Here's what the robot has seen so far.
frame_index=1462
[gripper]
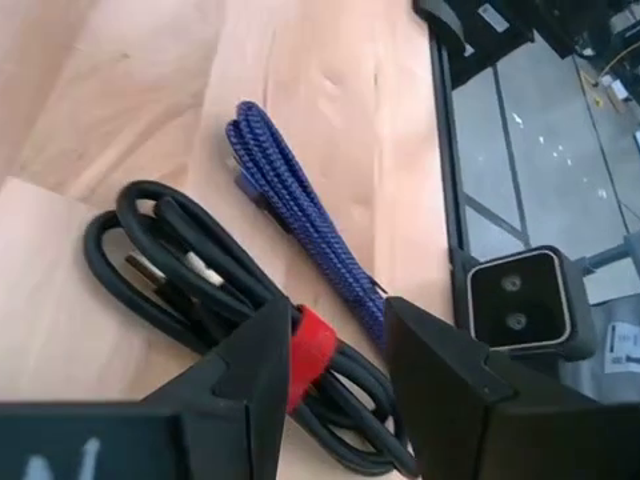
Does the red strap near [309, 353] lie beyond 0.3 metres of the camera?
No
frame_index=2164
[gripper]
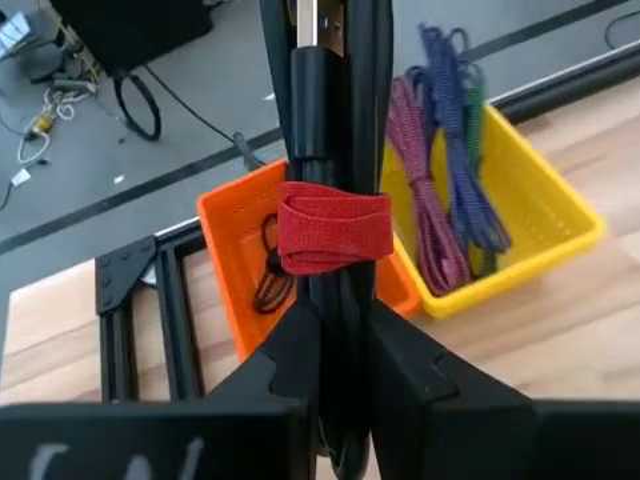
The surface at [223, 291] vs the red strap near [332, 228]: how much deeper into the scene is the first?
0.200 metres
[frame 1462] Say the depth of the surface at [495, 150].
2.289 metres
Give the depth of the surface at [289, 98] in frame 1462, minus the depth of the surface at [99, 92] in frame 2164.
-1.902 metres
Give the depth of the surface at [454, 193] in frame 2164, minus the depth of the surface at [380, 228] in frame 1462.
0.082 metres
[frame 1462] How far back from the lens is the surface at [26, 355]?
0.103 metres
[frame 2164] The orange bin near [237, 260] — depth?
0.342 metres
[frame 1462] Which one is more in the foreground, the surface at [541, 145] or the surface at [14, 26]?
The surface at [14, 26]
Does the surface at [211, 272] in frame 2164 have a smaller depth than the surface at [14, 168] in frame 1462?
No
